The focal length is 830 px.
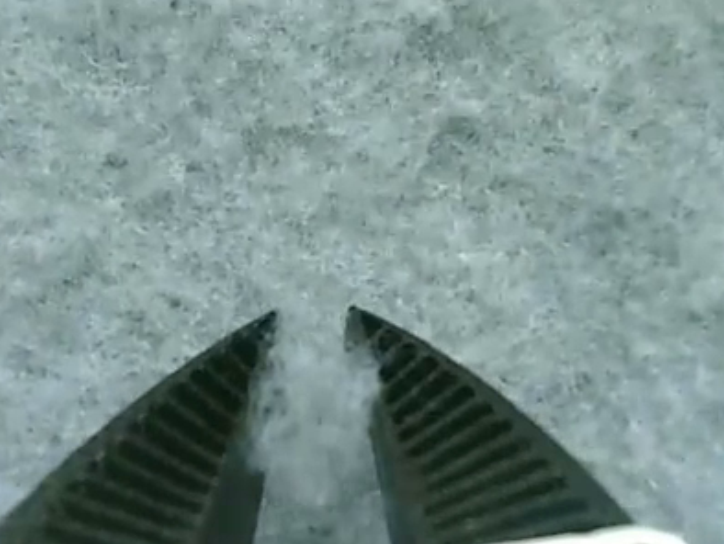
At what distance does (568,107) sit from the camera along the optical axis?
13.6cm

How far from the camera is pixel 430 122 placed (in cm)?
13.6

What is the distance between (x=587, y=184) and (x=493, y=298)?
0.024 metres

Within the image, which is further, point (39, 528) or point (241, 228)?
point (241, 228)

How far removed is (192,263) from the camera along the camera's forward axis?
0.446 ft

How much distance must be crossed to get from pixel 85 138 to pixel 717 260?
4.14 inches

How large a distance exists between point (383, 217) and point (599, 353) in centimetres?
4.1

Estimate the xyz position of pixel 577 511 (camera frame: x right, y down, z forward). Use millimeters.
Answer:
(22, 24, 88)

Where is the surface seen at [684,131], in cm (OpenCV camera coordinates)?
(5.3, -2.3, 13.6)

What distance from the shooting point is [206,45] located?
0.136m

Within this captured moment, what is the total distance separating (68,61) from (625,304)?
100 mm

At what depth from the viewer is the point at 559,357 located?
136mm

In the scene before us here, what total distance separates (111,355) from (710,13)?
0.113 meters

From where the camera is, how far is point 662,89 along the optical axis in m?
0.136

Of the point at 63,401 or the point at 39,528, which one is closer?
the point at 39,528

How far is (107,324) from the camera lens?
13.6 centimetres

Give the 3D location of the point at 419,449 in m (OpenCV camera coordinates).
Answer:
(0.007, 0.021, 0.102)

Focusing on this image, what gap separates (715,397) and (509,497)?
0.060 metres

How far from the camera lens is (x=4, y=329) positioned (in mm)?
136

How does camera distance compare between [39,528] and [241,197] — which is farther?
[241,197]

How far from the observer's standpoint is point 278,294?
13.6 centimetres
